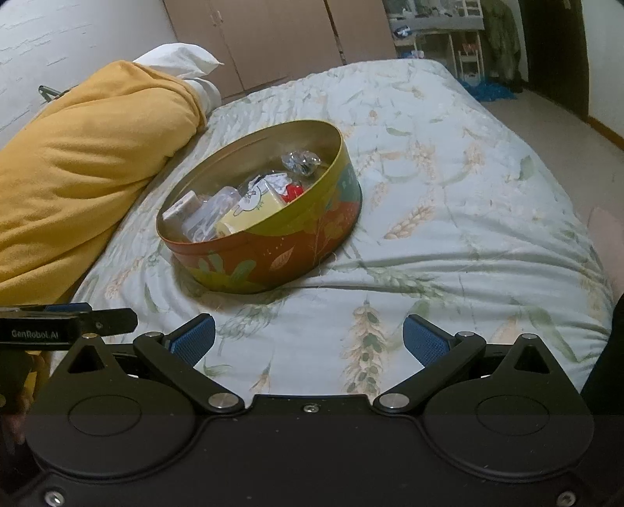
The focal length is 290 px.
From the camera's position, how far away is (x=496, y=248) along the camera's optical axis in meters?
0.232

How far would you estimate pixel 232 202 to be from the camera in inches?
13.53

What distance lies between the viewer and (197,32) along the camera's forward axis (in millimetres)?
1710

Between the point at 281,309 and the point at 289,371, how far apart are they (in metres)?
0.068

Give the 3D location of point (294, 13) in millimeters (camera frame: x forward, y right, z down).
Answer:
(1590, -116, -1656)

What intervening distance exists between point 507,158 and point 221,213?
15.11 inches

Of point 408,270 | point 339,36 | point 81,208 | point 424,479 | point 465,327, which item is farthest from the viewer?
point 339,36

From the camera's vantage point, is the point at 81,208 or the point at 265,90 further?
the point at 265,90

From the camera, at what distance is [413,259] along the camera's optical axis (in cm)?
25.9

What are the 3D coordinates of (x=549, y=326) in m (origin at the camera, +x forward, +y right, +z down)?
(0.171, 0.197, 0.068)

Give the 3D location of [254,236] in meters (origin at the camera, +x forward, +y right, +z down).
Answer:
(0.258, -0.051, -0.007)

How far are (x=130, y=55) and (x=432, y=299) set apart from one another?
209.0cm

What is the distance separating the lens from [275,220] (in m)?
0.257

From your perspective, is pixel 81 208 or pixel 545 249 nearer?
pixel 545 249

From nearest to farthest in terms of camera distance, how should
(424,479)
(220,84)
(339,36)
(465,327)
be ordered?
(424,479) → (465,327) → (339,36) → (220,84)

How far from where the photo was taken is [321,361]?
21.9 centimetres

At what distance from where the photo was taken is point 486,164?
1.039 feet

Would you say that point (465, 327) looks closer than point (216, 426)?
No

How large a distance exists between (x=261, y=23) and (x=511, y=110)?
201.6 centimetres

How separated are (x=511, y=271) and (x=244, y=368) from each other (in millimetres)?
254

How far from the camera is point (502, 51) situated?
1809 mm

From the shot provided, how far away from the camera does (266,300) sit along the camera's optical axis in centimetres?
28.9

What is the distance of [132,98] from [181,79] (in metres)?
0.207
